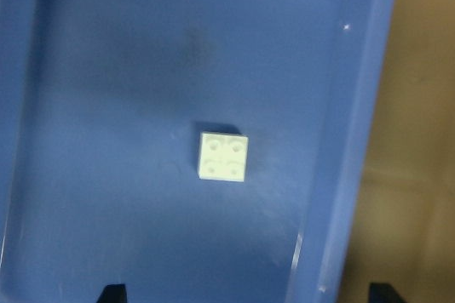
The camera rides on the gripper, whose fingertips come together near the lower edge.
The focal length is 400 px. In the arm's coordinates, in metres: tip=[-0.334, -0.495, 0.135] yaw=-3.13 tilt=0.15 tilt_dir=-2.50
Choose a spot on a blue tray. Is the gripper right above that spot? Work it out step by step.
Blue tray: at (115, 51)
Going straight down, the gripper lands at: (214, 219)
Error right in the picture ~ -0.069 m
Error up in the picture ~ 0.124 m
Picture right, in the arm's axes = (cos(yaw), sin(yaw)) = (cos(-3.13), sin(-3.13)) = (-1.000, -0.012)
Picture up, in the arm's axes = (-sin(yaw), cos(yaw)) = (0.012, -1.000)
Move = error right * picture right + error up * picture up = -0.069 * (-1.000, -0.012) + 0.124 * (0.012, -1.000) = (0.070, -0.123) m
Target = tip + move = (-0.334, -0.495) + (0.070, -0.123) = (-0.264, -0.618) m
Length of the move = sqrt(0.070**2 + (-0.123)**2) = 0.142 m
Lined up (within 0.02 m)? 0.142 >= 0.02, so no
